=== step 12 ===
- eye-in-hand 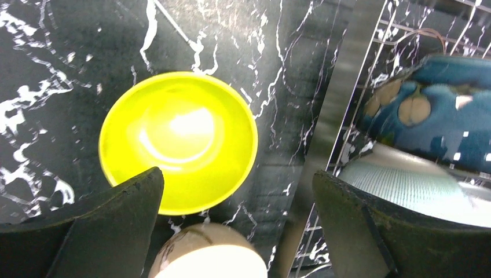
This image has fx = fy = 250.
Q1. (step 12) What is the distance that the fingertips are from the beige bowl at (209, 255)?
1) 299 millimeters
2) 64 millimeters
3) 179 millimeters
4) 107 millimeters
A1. 4

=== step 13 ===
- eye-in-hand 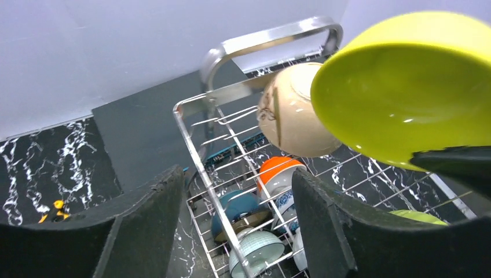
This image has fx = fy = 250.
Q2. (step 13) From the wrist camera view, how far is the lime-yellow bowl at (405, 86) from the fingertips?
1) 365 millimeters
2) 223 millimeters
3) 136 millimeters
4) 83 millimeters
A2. 3

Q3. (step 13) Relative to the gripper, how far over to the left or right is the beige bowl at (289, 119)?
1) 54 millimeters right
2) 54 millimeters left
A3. 1

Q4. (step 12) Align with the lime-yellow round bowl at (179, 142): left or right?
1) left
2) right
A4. 1

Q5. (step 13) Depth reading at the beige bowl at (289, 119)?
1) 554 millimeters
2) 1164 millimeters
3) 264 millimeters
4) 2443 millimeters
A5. 3

